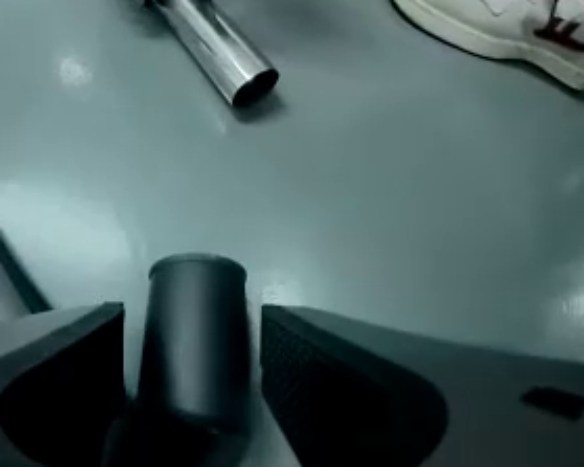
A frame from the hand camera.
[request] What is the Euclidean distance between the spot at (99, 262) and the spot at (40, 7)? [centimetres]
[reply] 21.2
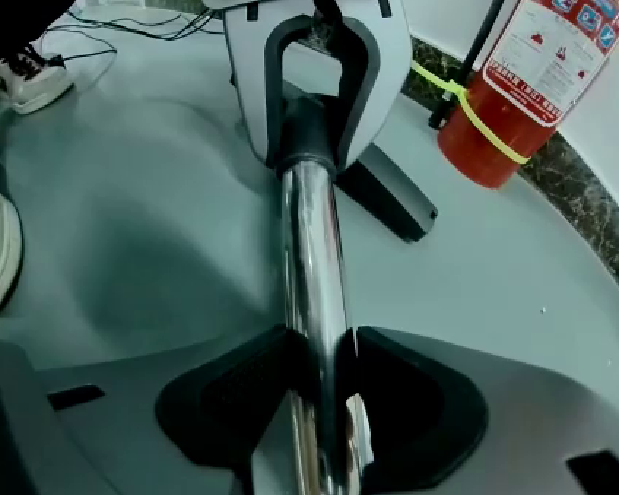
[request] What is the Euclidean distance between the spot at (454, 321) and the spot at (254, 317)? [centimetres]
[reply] 16.6
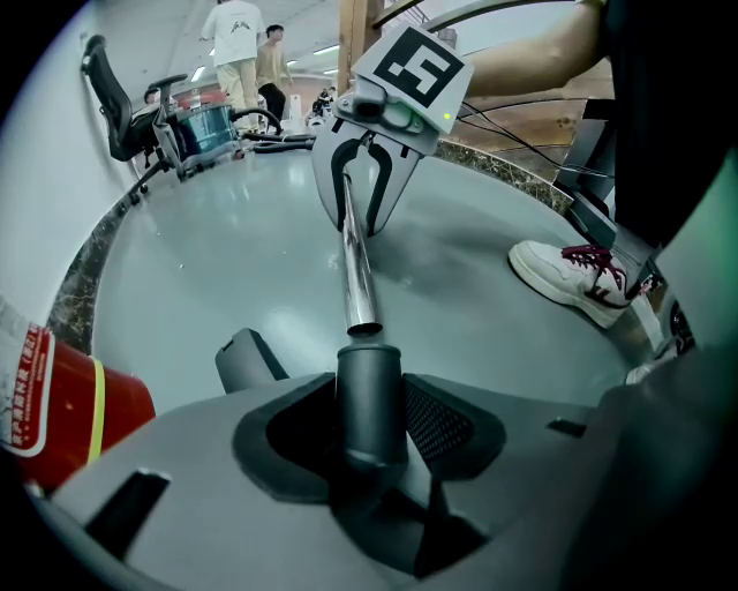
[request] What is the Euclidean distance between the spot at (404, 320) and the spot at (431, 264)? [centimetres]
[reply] 10.1
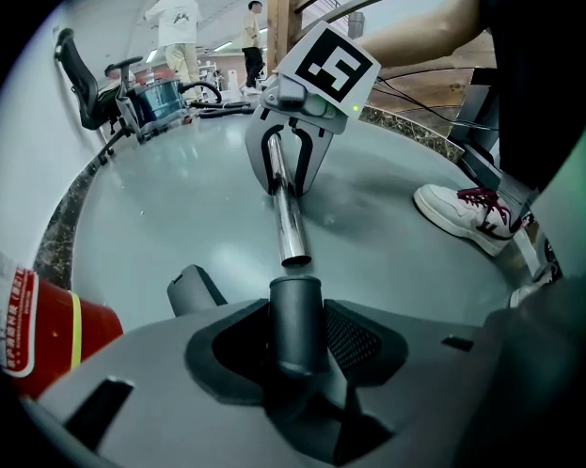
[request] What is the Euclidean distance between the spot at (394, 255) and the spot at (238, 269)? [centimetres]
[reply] 20.2
